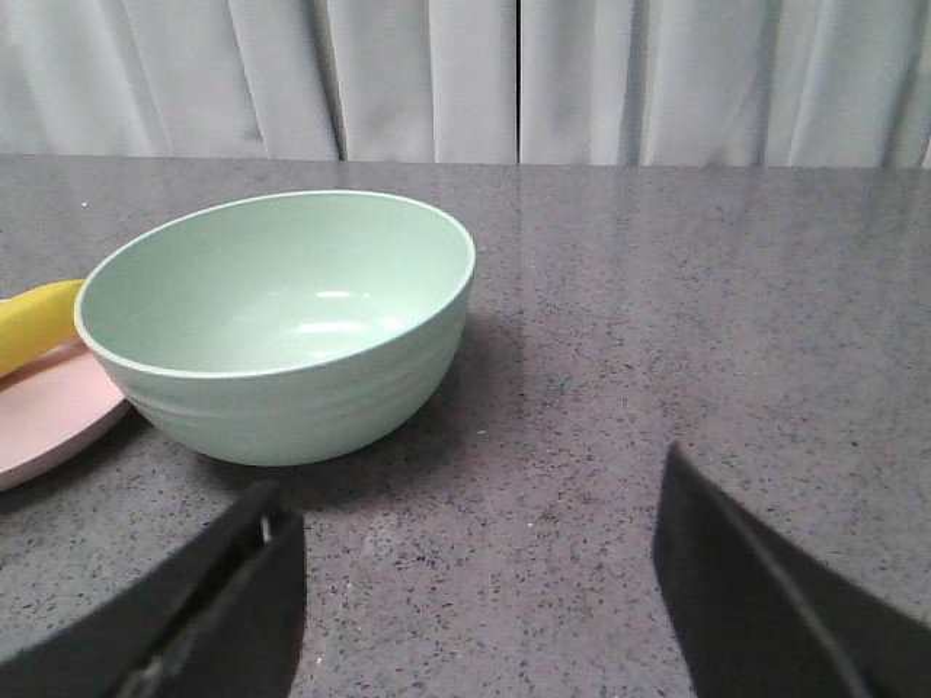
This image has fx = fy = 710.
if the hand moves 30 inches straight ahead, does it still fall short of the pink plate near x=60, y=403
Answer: No.
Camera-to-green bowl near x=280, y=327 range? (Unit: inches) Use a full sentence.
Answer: The image puts the green bowl at a depth of 18.1 inches.
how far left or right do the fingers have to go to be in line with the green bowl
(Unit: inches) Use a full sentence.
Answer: The sideways correction needed to align the end effector with the green bowl is 4.8 inches to the left.
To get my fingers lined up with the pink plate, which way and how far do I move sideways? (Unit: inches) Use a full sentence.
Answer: To be in line with the pink plate, the fingertips should slide 9.7 inches to the left.
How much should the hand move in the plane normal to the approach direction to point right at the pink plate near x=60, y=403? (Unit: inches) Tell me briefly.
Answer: Shift 9.7 inches to the left and 4.8 inches down.
